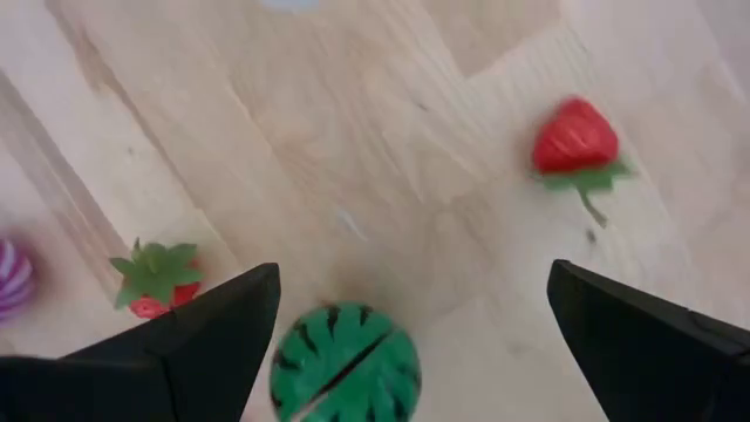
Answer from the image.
Rotate the picture 90 degrees clockwise. Does the toy watermelon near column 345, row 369 end up above or below the strawberry near column 577, row 141?
above
With x increasing rightward in the image, would sorting the list [the toy watermelon, the strawberry near column 577, row 141] by ascending x leave it unchanged?
yes
